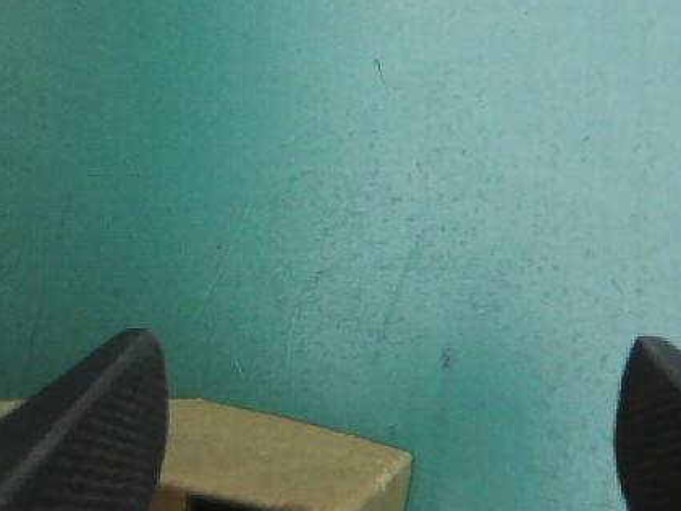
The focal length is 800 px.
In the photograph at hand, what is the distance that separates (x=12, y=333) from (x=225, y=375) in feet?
0.347

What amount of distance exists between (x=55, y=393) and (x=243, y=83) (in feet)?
1.013

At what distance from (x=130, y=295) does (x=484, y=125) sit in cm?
18.5

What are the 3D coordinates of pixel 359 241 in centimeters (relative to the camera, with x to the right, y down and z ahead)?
(0.9, -0.6, 37.2)

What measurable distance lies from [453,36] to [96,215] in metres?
0.194

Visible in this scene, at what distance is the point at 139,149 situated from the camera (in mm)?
396

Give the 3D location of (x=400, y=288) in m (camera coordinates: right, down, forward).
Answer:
(0.027, 0.015, 0.366)

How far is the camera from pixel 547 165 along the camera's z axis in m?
0.362

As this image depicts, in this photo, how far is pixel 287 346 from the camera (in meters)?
0.372

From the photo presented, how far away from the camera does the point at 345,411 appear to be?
14.30 inches

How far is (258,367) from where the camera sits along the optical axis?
37.3 cm

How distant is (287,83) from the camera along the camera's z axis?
389 mm

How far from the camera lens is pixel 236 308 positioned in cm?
37.8

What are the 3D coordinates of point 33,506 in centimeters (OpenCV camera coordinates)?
(-3.1, 2.5, 8.5)

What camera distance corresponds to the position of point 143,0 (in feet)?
1.336

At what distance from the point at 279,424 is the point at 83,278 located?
0.122 metres

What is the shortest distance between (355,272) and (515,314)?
75 millimetres

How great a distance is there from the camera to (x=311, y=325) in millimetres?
371
